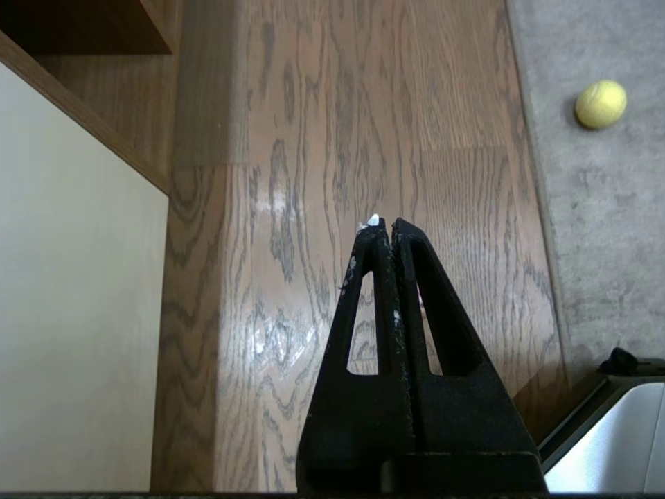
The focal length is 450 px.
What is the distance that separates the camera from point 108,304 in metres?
0.414

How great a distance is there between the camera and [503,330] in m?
0.613

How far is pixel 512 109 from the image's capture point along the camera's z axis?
0.676 meters

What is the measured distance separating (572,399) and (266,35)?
655mm

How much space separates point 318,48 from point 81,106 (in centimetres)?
42.8

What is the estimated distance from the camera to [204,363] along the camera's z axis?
62.6 cm

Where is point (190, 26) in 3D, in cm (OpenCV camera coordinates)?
(-22.3, -35.2, 72.6)

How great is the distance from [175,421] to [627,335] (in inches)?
24.53

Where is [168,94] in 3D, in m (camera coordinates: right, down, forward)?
(-0.201, -0.191, 0.567)

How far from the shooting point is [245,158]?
26.83 inches

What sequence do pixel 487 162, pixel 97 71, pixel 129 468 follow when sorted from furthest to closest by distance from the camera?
1. pixel 487 162
2. pixel 97 71
3. pixel 129 468

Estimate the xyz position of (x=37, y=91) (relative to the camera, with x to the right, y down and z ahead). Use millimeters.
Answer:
(-205, -110, 323)

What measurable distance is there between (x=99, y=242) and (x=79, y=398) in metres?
0.130

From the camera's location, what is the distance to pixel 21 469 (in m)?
0.299

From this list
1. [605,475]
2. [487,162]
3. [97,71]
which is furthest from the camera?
[487,162]

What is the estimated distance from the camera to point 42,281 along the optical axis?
0.325 metres

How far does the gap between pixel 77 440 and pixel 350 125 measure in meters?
0.520

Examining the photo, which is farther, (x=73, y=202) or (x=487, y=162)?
(x=487, y=162)

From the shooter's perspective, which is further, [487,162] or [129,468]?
[487,162]

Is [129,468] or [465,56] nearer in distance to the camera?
[129,468]

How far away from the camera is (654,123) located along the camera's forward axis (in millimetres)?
656

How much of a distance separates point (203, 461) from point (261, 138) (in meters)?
0.460

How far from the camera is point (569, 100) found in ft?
2.197
